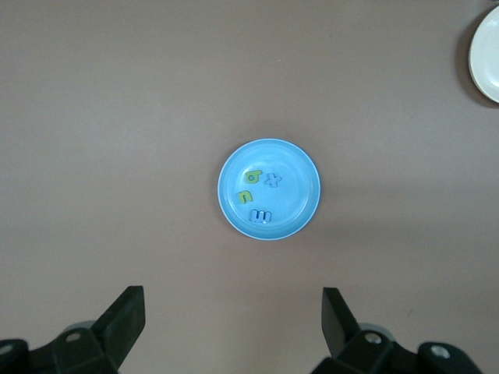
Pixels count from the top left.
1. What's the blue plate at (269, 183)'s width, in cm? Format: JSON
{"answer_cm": 19.9}
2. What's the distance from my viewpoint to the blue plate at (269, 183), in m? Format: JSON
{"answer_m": 0.607}
